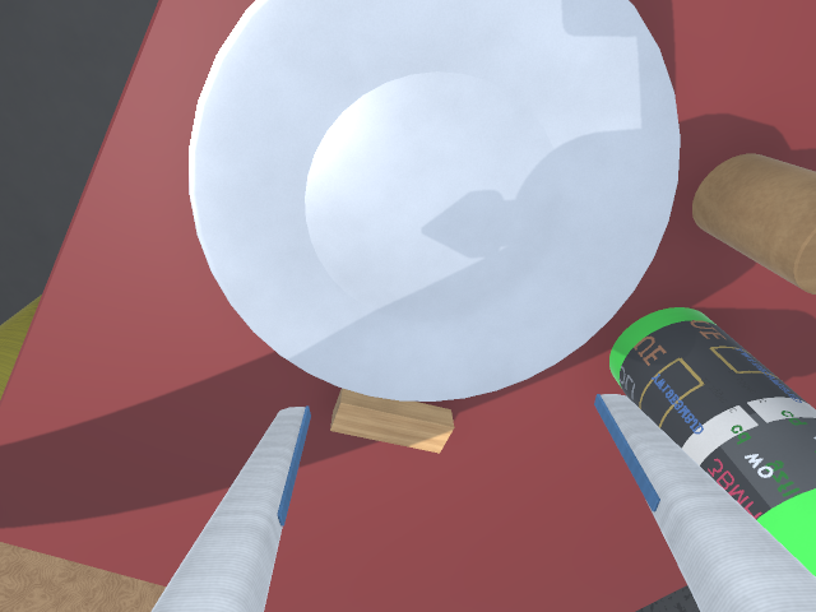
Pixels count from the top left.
What is the point at column 751, row 100's position relative to the fingertips, in the tool frame in centimetres?
=> right: 15.6 cm, up: 6.4 cm and forward: 14.0 cm
How far should I advance the hand so its fingertips are level with the cylinder in centimetres?
=> around 9.4 cm
Sideways, where's the block compared to the fingertips in centimetres?
=> left: 2.1 cm
